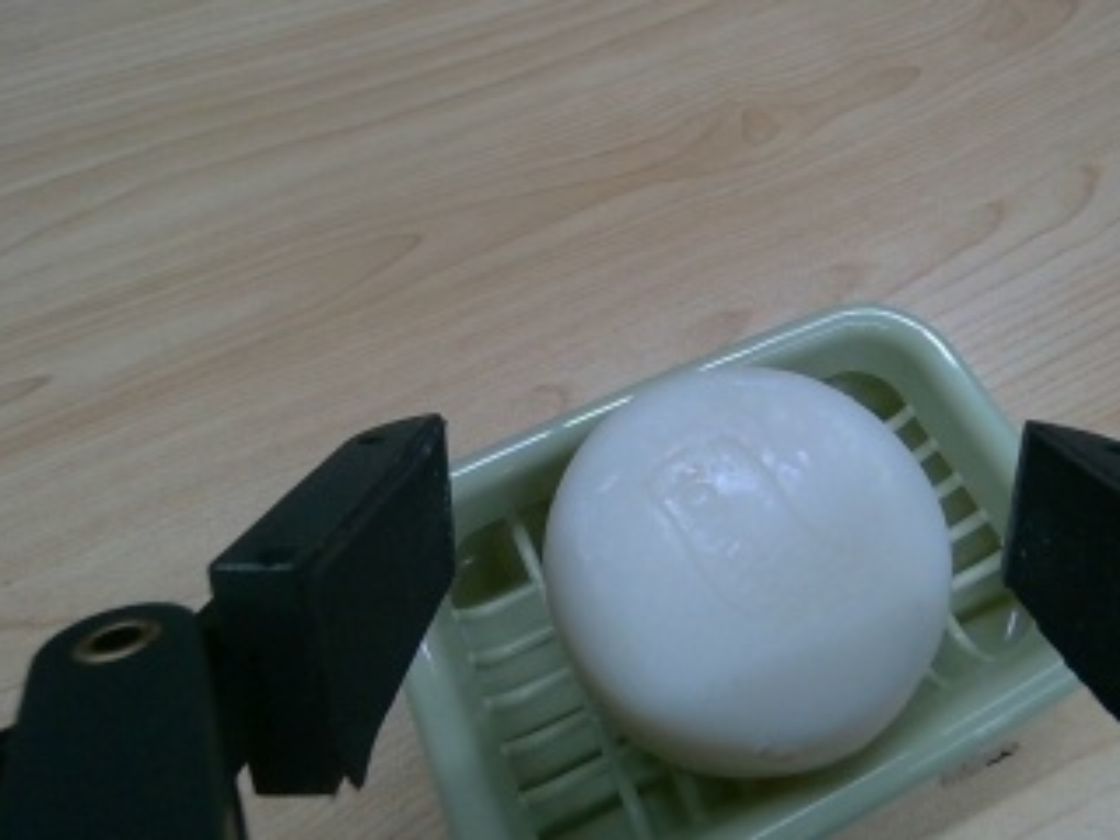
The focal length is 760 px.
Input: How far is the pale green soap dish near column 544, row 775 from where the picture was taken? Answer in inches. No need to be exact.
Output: 5 inches
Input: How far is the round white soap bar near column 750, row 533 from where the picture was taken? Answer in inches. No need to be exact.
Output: 5 inches
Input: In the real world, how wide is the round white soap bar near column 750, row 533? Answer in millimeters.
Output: 61 millimeters
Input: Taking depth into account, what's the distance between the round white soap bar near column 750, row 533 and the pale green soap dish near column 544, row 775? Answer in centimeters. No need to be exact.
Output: 6 centimeters
